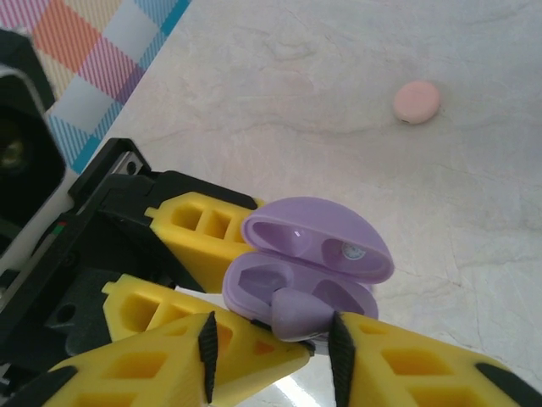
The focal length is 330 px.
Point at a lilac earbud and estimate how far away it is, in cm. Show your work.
Pixel: (298, 313)
Endpoints: (292, 341), (306, 293)
Span in pixels = √((306 − 292)² + (341 − 293)²) = 50 px
Actual span ≈ 1.4 cm
Distance = focal length × actual span / span in pixels = 330 × 1.4 / 50 = 9.2 cm
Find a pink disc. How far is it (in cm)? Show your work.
Pixel: (417, 102)
Endpoints: (393, 102), (439, 102)
Span in pixels = 439 − 393 = 46 px
Actual span ≈ 4.8 cm
Distance = focal length × actual span / span in pixels = 330 × 4.8 / 46 = 34.4 cm
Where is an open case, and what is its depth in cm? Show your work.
Pixel: (318, 249)
Endpoints: (286, 340), (333, 202)
Span in pixels = √((333 − 286)² + (340 − 202)²) = 146 px
Actual span ≈ 4.3 cm
Distance = focal length × actual span / span in pixels = 330 × 4.3 / 146 = 9.7 cm
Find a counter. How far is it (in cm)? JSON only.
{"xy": [339, 144], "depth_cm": 41.6}
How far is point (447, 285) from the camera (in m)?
0.32
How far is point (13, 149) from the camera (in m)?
0.08
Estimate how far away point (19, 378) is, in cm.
10.3
